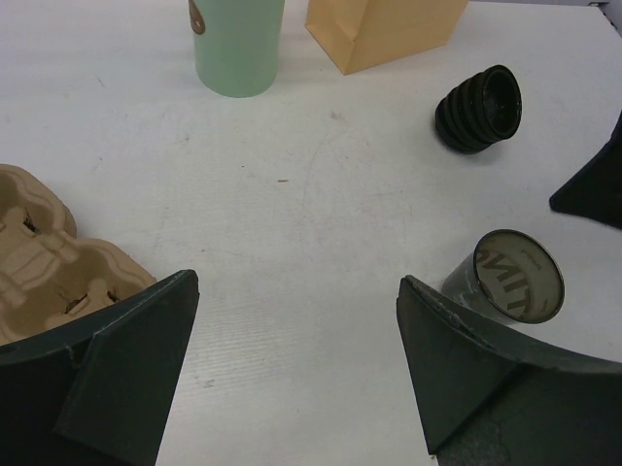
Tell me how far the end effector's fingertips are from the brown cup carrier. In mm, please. 251 mm
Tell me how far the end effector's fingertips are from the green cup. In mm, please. 372 mm
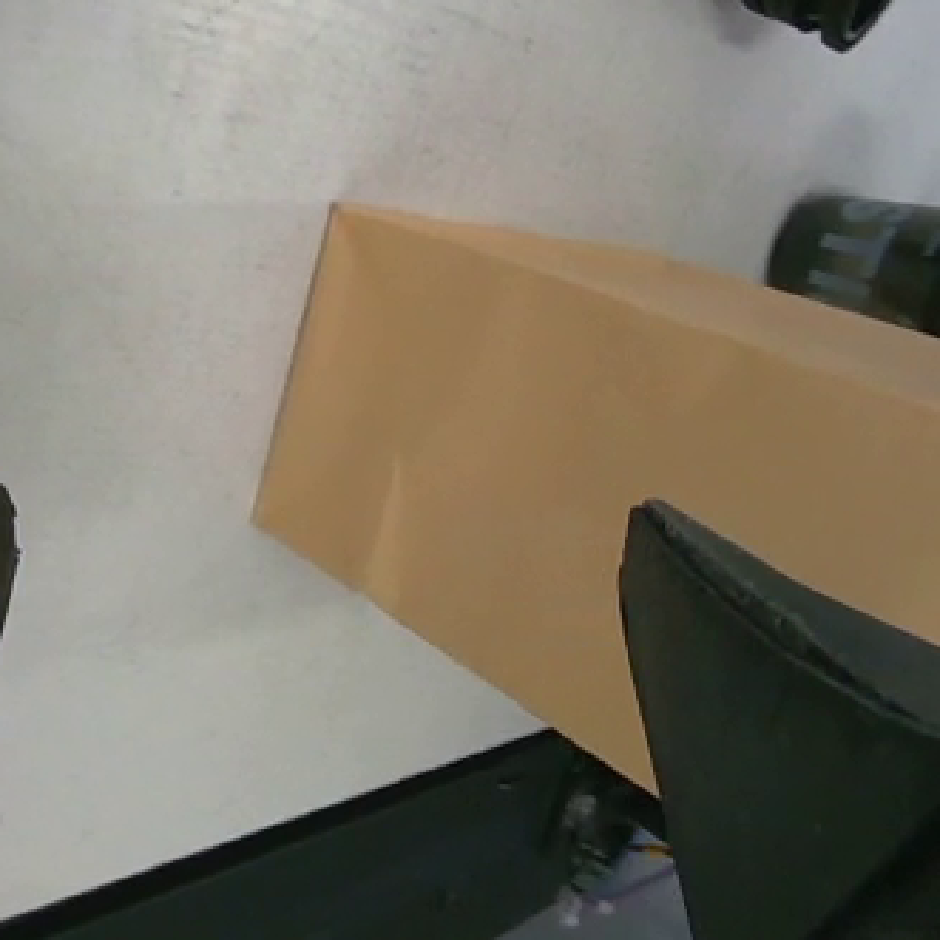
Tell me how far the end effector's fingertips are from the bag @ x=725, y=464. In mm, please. 139 mm
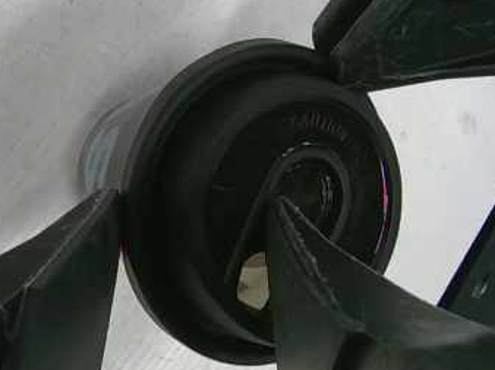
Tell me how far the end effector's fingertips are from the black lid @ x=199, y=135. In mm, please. 22 mm
